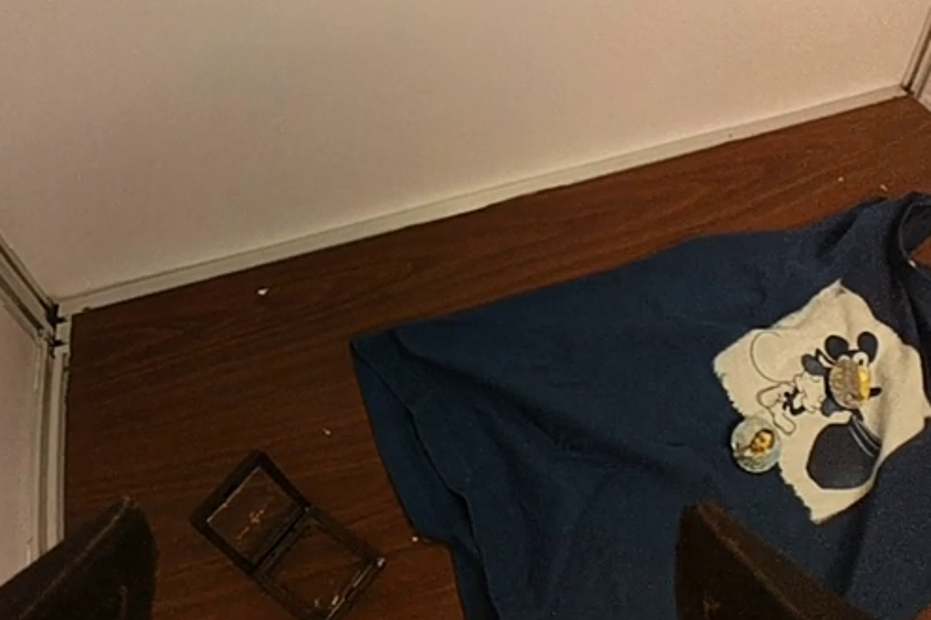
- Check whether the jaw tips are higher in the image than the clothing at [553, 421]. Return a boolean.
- False.
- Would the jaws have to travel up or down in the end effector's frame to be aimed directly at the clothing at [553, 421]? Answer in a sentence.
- Move down.
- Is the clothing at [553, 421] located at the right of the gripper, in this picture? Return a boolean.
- true
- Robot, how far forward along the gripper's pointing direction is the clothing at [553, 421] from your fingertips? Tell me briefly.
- About 282 millimetres.
